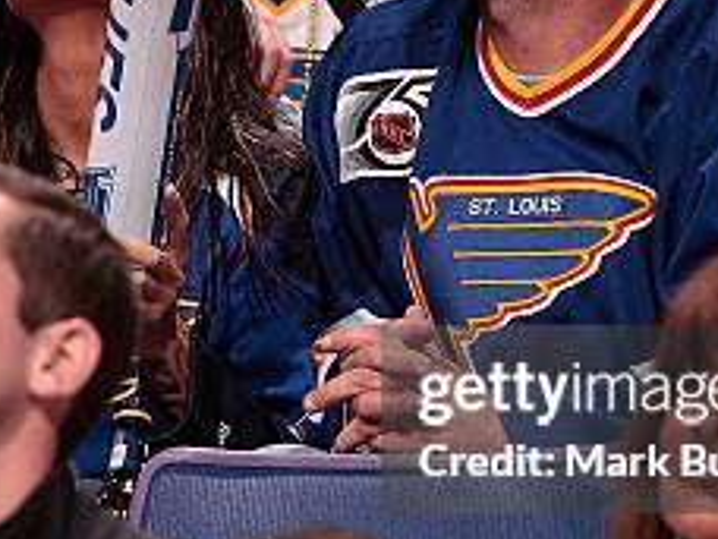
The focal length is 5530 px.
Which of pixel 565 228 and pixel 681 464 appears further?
pixel 565 228

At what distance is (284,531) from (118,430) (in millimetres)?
805

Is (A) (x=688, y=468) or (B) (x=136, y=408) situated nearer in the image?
(A) (x=688, y=468)

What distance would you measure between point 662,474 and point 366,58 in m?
1.80

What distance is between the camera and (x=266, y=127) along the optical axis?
6.01m

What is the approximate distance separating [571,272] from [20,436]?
4.35ft

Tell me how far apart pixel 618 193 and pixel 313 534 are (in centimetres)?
195

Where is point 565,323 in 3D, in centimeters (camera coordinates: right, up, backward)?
(21, -5, -554)

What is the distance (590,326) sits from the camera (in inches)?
217

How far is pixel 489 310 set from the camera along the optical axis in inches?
222

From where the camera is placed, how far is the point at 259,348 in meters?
5.89

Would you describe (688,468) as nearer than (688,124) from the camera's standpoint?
Yes

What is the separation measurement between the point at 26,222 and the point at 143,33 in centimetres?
106

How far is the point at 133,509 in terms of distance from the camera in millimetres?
4893

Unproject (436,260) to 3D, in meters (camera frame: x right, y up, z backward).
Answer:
(0.08, 0.01, -5.74)

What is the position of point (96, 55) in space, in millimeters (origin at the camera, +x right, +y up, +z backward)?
(-285, 232, -5982)

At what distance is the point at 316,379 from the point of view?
19.0 ft

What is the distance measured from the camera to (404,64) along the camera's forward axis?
5.93 meters

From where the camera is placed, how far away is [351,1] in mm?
6774

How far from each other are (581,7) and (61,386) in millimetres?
1514

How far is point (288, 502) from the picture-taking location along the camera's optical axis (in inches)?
190
